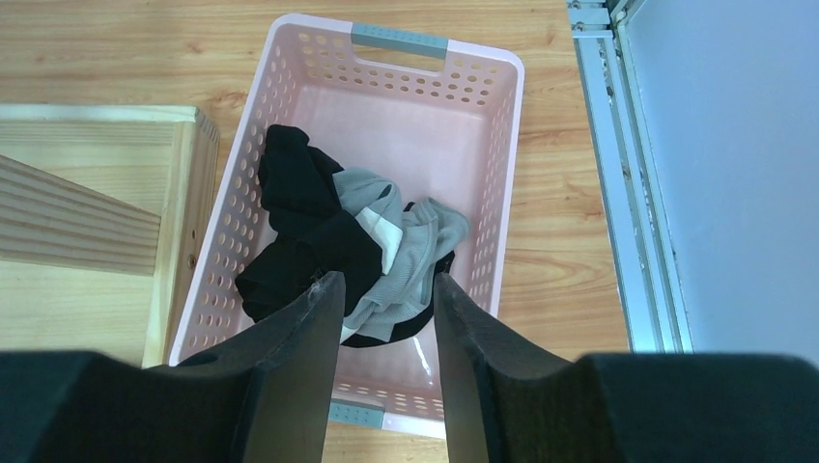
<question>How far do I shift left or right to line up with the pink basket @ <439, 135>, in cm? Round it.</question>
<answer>right 4 centimeters</answer>
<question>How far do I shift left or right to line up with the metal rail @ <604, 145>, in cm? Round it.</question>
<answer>right 21 centimeters</answer>
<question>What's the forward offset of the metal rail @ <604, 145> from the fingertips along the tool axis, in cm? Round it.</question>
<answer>26 centimeters</answer>
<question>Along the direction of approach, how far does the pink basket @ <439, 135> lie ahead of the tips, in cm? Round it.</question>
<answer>25 centimeters</answer>
